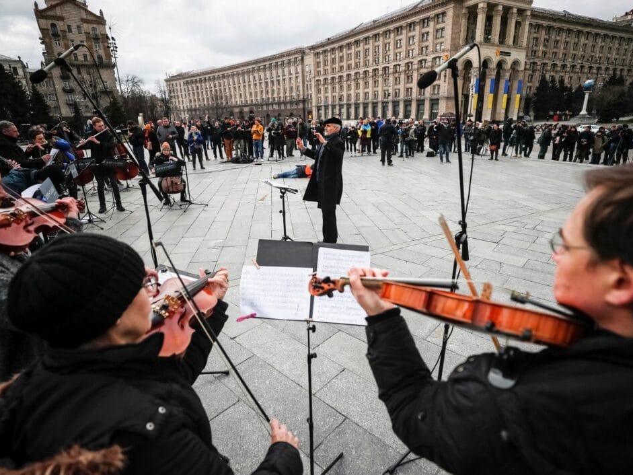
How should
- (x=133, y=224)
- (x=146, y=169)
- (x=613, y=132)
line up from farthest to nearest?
(x=613, y=132), (x=146, y=169), (x=133, y=224)

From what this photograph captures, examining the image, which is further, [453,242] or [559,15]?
[559,15]

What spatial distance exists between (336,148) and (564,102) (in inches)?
2459

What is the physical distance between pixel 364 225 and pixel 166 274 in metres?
4.63

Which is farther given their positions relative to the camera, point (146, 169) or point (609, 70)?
point (609, 70)

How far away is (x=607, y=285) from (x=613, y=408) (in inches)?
10.0

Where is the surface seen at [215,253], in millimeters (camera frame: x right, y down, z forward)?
(-1620, 252, 5114)

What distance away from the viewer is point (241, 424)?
2.22 metres

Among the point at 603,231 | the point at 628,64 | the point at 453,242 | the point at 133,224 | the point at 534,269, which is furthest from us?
the point at 628,64

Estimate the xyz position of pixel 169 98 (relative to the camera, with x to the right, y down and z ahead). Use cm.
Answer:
(-2981, -2817, 6469)

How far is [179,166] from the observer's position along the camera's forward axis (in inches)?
284

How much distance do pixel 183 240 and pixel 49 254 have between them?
5141 millimetres

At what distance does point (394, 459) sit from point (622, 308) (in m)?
1.74

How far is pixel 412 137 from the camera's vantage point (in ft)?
53.5

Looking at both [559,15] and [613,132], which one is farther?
[559,15]

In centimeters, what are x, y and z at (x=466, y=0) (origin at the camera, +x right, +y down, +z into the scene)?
(2134, -3383, 4624)

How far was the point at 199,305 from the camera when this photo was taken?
5.66 feet

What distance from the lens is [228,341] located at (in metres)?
3.08

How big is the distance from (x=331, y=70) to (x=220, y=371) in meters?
75.1

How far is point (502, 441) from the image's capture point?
75cm

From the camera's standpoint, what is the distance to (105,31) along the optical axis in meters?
49.3

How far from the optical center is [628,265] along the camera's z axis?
68cm

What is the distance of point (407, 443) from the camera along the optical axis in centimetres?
94
